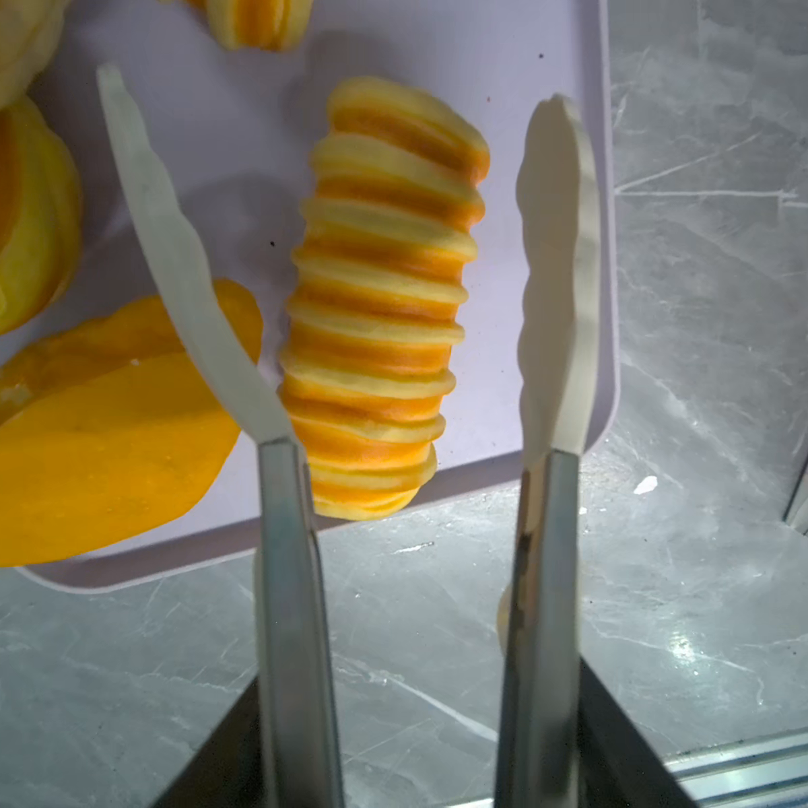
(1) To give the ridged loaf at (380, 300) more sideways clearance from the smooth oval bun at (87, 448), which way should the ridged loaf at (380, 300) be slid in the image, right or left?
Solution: right
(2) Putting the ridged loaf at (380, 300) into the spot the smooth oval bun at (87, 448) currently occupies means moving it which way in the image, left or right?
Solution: left
